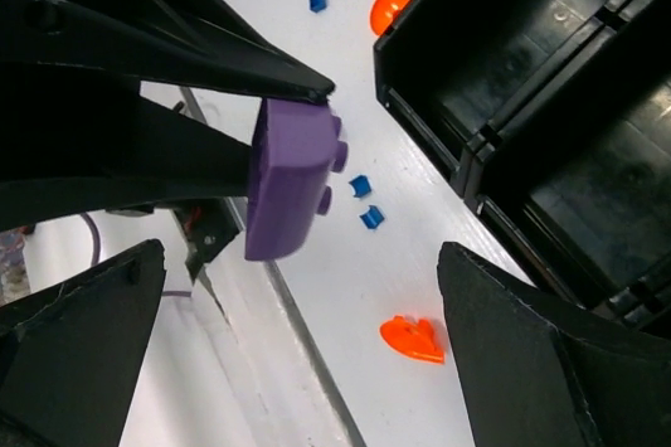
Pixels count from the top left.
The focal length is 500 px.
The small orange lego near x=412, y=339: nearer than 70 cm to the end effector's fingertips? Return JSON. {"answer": true}
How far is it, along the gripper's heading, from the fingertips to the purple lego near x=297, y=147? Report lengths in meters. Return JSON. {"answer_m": 0.006}
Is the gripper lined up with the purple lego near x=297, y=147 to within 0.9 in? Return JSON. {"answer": false}
